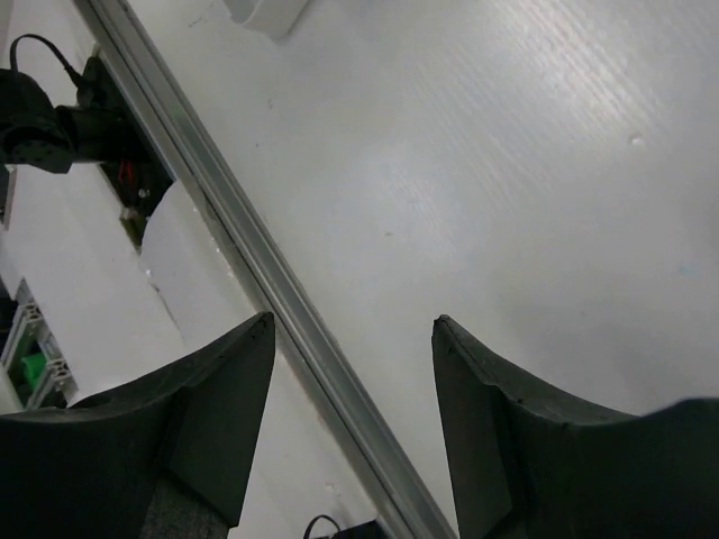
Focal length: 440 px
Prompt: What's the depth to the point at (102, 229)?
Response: I'd estimate 60.0 centimetres.

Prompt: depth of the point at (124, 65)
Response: Somewhere near 50.5 centimetres.

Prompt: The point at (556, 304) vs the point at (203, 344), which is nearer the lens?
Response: The point at (556, 304) is closer to the camera.

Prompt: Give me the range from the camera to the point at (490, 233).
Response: Roughly 30.3 centimetres from the viewpoint.

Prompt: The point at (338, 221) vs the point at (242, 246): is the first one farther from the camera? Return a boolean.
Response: false

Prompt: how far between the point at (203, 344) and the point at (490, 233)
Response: ~36.5 centimetres

